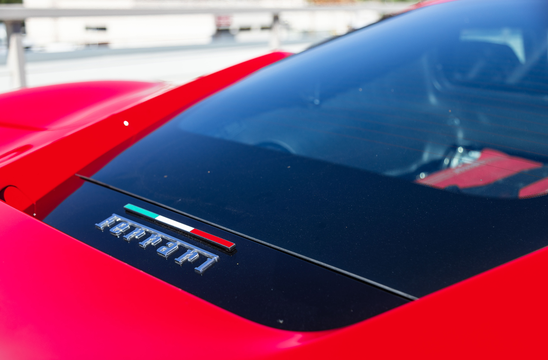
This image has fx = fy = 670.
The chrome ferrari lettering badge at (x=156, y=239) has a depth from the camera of 73 cm.
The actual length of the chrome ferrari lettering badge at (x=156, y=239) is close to 14 cm.
